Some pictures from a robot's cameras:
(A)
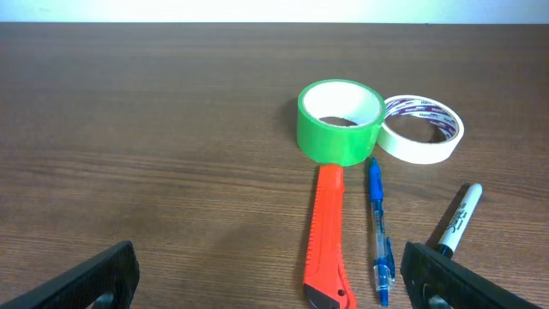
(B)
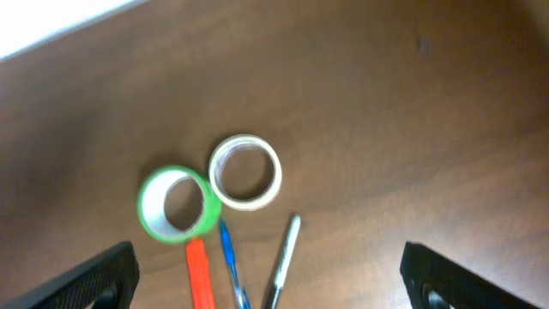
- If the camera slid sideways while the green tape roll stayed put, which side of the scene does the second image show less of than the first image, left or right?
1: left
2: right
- 1
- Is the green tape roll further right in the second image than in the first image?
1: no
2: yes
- 1
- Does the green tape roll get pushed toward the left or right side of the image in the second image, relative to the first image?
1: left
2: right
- 1
